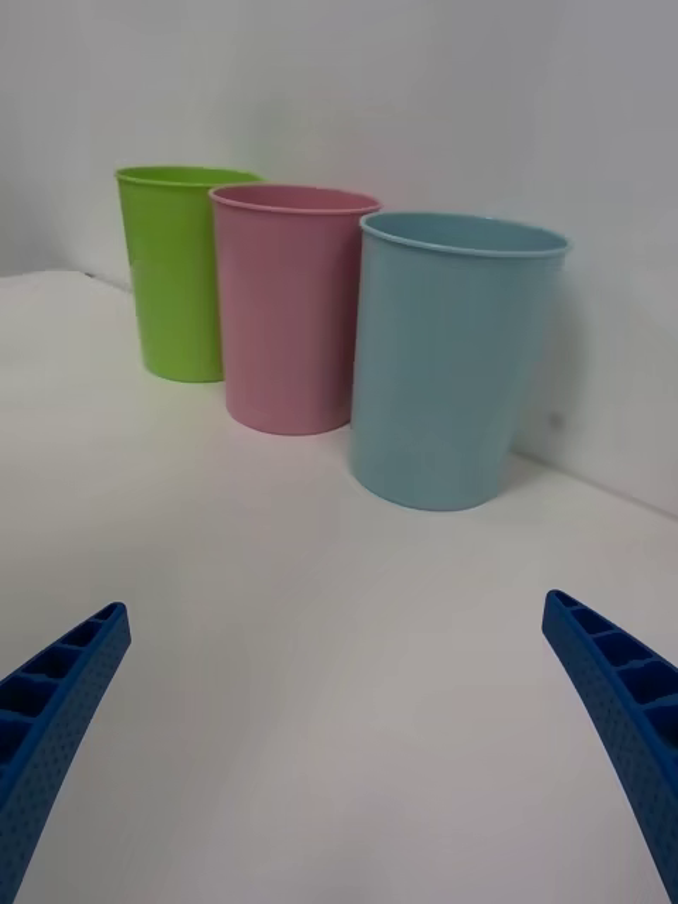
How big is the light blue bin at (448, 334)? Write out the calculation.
Real size ≈ 26.3 cm
Edges: (451, 509), (466, 217)
Apparent size = √((466 - 451)² + (509 - 217)²) = 292 px
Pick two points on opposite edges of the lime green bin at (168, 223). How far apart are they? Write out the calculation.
Real size ≈ 26.8 cm
Edges: (188, 167), (188, 380)
Apparent size = 380 - 167 = 213 px
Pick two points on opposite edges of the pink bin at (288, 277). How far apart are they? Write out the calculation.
Real size ≈ 26.6 cm
Edges: (274, 433), (296, 186)
Apparent size = √((296 - 274)² + (433 - 186)²) = 248 px
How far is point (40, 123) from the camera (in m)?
0.927
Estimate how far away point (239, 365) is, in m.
0.559
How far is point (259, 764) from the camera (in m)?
0.290
